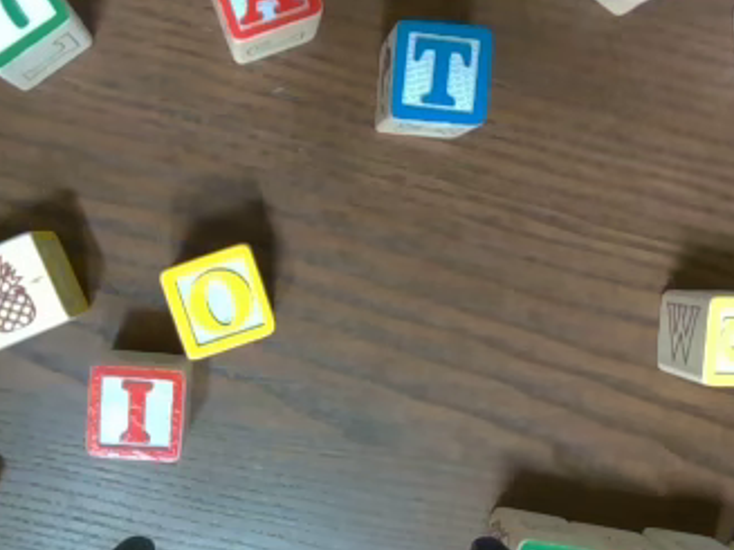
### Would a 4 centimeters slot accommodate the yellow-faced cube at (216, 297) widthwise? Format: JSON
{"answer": true}

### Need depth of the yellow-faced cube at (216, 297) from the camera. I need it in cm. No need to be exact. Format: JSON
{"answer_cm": 23}

